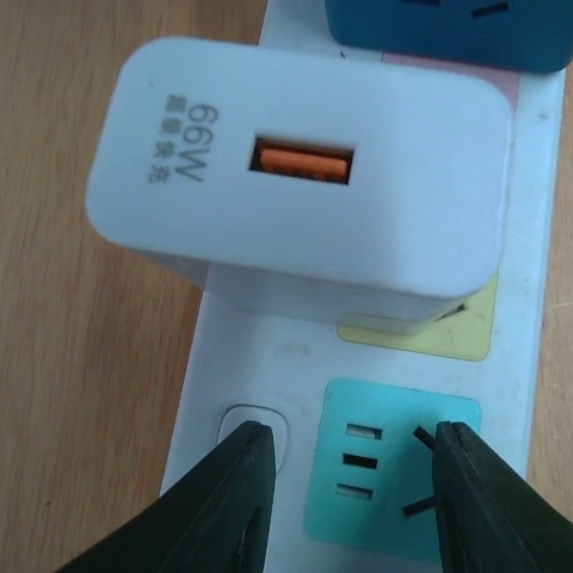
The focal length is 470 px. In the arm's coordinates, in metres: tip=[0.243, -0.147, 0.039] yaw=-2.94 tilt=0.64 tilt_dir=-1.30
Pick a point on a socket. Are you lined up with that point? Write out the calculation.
Socket: pixel (373, 470)
Going straight down, the gripper lands at: (356, 445)
Offset right in the picture ≈ 0.003 m
Offset up in the picture ≈ -0.005 m
Picture right, in the arm's axes = (cos(yaw), sin(yaw)) = (cos(-2.94), sin(-2.94)) = (-0.980, -0.200)
Picture up, in the arm's axes = (-sin(yaw), cos(yaw)) = (0.200, -0.980)
Move = offset right · picture right + offset up · picture up = 0.003 · (-0.980, -0.200) + (-0.005) · (0.200, -0.980) = (-0.004, 0.004) m
Goal = tip + move = (0.243, -0.147) + (-0.004, 0.004) = (0.239, -0.143) m
Length of the move = √((-0.004)² + 0.004²) = 0.006 m
Lined up (within 0.02 m)? 0.006 < 0.02, so yes
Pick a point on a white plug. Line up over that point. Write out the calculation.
White plug: pixel (316, 188)
Going straight down, the gripper lands at: (356, 445)
Offset right in the picture ≈ -0.003 m
Offset up in the picture ≈ 0.037 m
Picture right, in the arm's axes = (cos(yaw), sin(yaw)) = (cos(-2.94), sin(-2.94)) = (-0.980, -0.200)
Picture up, in the arm's axes = (-sin(yaw), cos(yaw)) = (0.200, -0.980)
Move = offset right · picture right + offset up · picture up = -0.003 · (-0.980, -0.200) + 0.037 · (0.200, -0.980) = (0.010, -0.036) m
Goal = tip + move = (0.243, -0.147) + (0.010, -0.036) = (0.253, -0.183) m
Length of the move = √(0.010² + (-0.036)²) = 0.037 m
Lined up already (within 0.02 m)? 0.037 ≥ 0.02, so no
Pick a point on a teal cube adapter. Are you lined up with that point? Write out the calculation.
Teal cube adapter: pixel (535, 36)
Going straight down, the gripper lands at: (356, 445)
Offset right in the picture ≈ 0.038 m
Offset up in the picture ≈ 0.086 m
Picture right, in the arm's axes = (cos(yaw), sin(yaw)) = (cos(-2.94), sin(-2.94)) = (-0.980, -0.200)
Picture up, in the arm's axes = (-sin(yaw), cos(yaw)) = (0.200, -0.980)
Move = offset right · picture right + offset up · picture up = 0.038 · (-0.980, -0.200) + 0.086 · (0.200, -0.980) = (-0.020, -0.092) m
Goal = tip + move = (0.243, -0.147) + (-0.020, -0.092) = (0.223, -0.239) m
Length of the move = √((-0.020)² + (-0.092)²) = 0.094 m
Lined up (within 0.02 m)? 0.094 ≥ 0.02, so no
